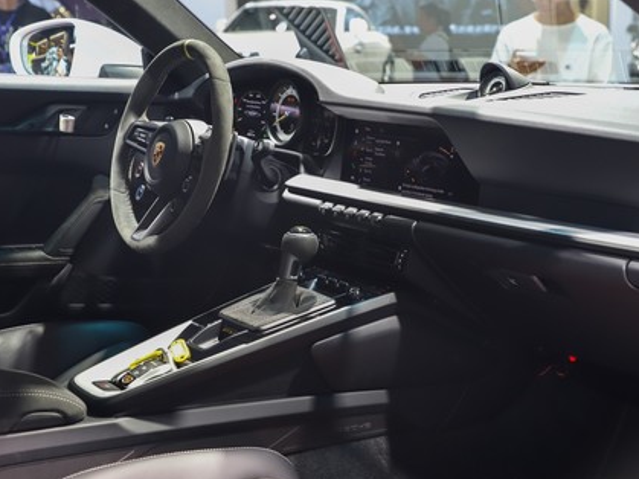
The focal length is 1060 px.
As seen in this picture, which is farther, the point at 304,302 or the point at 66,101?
the point at 66,101

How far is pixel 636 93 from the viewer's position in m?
2.54

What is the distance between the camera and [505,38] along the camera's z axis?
425 cm

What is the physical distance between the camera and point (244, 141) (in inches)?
98.9

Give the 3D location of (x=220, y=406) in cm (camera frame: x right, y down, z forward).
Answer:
(-22, 36, 230)

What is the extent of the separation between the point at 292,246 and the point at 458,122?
46cm

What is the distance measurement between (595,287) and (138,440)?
3.18 ft

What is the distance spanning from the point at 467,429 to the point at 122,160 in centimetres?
108

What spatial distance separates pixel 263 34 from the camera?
522 centimetres

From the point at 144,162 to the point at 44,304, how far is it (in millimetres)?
843

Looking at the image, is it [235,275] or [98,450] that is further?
[235,275]

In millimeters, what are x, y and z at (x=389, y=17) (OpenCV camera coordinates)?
(767, -2425, 11544)

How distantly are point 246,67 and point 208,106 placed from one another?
0.15 meters

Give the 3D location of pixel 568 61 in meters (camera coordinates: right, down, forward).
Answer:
(0.90, -0.65, 3.82)

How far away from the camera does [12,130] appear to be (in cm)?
332

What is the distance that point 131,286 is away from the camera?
3.06 meters

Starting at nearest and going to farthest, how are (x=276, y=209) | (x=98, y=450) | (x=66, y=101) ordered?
(x=98, y=450) < (x=276, y=209) < (x=66, y=101)

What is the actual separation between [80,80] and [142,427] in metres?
1.55

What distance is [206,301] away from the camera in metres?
3.04

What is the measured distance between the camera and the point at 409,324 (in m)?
2.47

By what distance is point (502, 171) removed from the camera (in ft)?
7.18

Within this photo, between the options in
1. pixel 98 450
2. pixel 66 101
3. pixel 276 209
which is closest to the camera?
pixel 98 450

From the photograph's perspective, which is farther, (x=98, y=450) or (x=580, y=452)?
(x=580, y=452)
